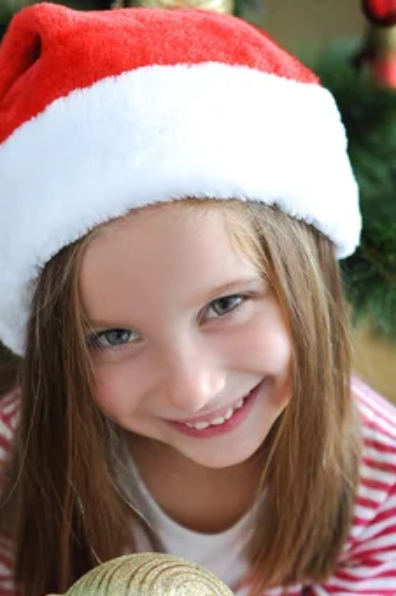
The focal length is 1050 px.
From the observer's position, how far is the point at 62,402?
718mm

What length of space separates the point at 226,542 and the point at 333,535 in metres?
0.08

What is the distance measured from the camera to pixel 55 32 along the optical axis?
0.64 m

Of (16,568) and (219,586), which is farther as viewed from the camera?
(16,568)

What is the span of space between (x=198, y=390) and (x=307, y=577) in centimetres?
25

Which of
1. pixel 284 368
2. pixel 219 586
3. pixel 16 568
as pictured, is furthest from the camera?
pixel 16 568

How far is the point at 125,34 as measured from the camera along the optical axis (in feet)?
2.09

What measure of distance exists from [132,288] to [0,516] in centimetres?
28

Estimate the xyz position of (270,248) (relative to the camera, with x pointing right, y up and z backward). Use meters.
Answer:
(0.04, 0.03, -0.65)

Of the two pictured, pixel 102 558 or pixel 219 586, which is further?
pixel 102 558

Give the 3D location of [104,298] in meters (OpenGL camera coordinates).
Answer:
(-0.06, 0.00, -0.63)

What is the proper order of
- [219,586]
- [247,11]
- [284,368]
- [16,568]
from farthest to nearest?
[247,11] > [16,568] > [284,368] > [219,586]

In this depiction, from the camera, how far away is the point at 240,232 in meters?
0.63

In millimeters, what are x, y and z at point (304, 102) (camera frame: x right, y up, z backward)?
(66, 122, -663)

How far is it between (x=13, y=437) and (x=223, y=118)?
0.32 m

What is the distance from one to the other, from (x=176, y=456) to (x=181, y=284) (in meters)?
0.23

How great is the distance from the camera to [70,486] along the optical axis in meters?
0.75

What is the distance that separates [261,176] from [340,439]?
230mm

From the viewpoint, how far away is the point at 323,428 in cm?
74

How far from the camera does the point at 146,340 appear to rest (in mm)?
650

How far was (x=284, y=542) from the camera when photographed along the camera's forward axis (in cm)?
77

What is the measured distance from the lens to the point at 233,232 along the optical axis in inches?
24.8

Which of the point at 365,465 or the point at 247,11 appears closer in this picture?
the point at 365,465
